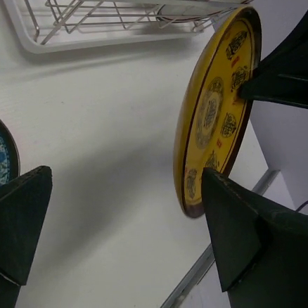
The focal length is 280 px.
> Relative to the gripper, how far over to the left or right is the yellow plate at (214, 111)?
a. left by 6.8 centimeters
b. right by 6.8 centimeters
b.
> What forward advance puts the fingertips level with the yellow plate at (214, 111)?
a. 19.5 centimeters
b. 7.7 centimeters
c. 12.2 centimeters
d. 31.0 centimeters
b.
